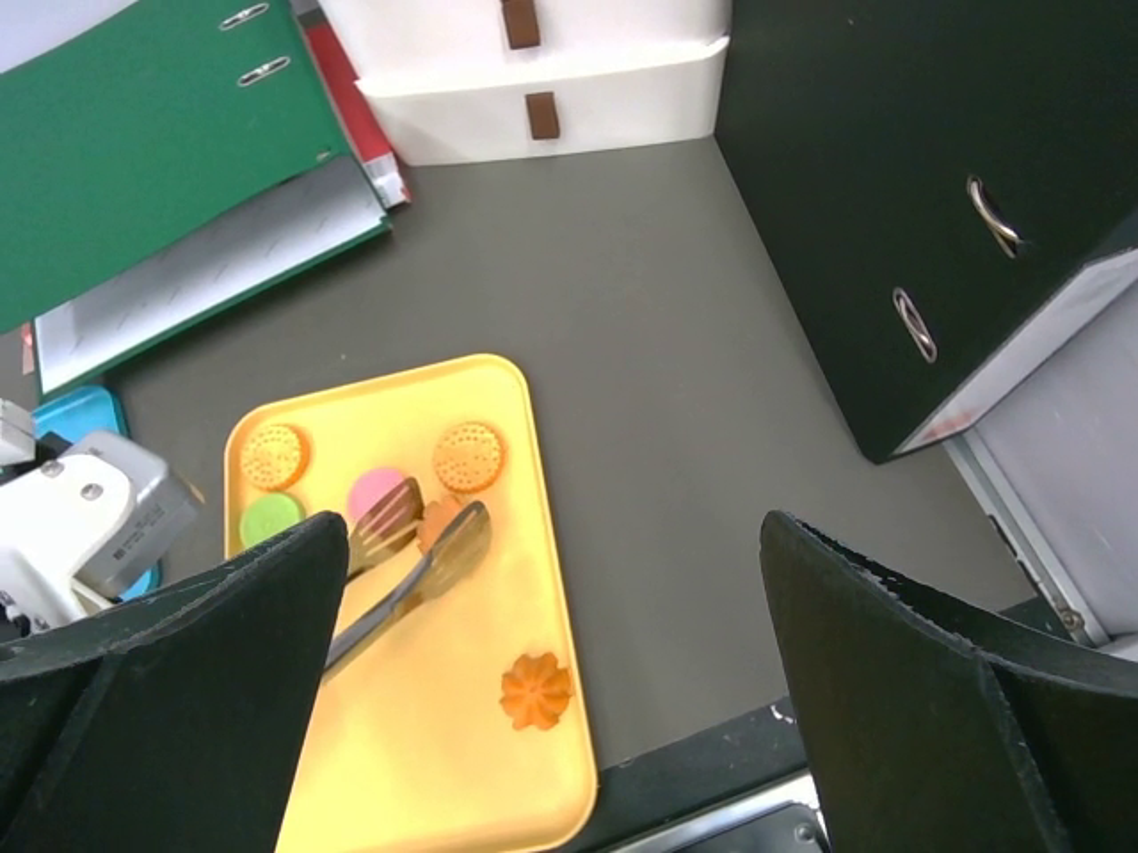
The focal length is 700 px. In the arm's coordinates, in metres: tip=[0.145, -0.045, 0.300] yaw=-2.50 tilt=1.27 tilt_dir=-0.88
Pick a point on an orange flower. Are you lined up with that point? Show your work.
Orange flower: pixel (536, 688)
Going straight down, the gripper lands at: (635, 651)
Offset right in the image ~ -0.057 m
Offset up in the image ~ -0.021 m
Image right, in the arm's axes = (cos(yaw), sin(yaw)) = (cos(-2.50), sin(-2.50)) = (-0.801, -0.598)
Image up, in the arm's axes = (-sin(yaw), cos(yaw)) = (0.598, -0.801)
Move = offset right * image right + offset up * image up = -0.057 * (-0.801, -0.598) + (-0.021) * (0.598, -0.801) = (0.033, 0.051) m
New position = tip + move = (0.145, -0.045) + (0.033, 0.051) = (0.178, 0.006) m
Length of the move = sqrt(0.033**2 + 0.051**2) = 0.061 m
Lined up (within 0.02 m)? 0.061 >= 0.02, so no
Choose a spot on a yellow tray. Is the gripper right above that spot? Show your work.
Yellow tray: pixel (416, 763)
Going straight down, the gripper lands at: (635, 651)
Offset right in the image ~ -0.132 m
Offset up in the image ~ -0.063 m
Image right, in the arm's axes = (cos(yaw), sin(yaw)) = (cos(-2.50), sin(-2.50)) = (-0.801, -0.598)
Image up, in the arm's axes = (-sin(yaw), cos(yaw)) = (0.598, -0.801)
Move = offset right * image right + offset up * image up = -0.132 * (-0.801, -0.598) + (-0.063) * (0.598, -0.801) = (0.068, 0.129) m
New position = tip + move = (0.145, -0.045) + (0.068, 0.129) = (0.213, 0.084) m
Length of the move = sqrt(0.068**2 + 0.129**2) = 0.146 m
Lined up (within 0.02 m)? 0.146 >= 0.02, so no
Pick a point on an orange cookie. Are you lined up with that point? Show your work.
Orange cookie: pixel (472, 448)
Going straight down, the gripper lands at: (635, 651)
Offset right in the image ~ -0.103 m
Offset up in the image ~ 0.131 m
Image right, in the arm's axes = (cos(yaw), sin(yaw)) = (cos(-2.50), sin(-2.50)) = (-0.801, -0.598)
Image up, in the arm's axes = (-sin(yaw), cos(yaw)) = (0.598, -0.801)
Move = offset right * image right + offset up * image up = -0.103 * (-0.801, -0.598) + 0.131 * (0.598, -0.801) = (0.161, -0.043) m
New position = tip + move = (0.145, -0.045) + (0.161, -0.043) = (0.306, -0.088) m
Length of the move = sqrt(0.161**2 + (-0.043)**2) = 0.167 m
Lined up (within 0.02 m)? 0.167 >= 0.02, so no
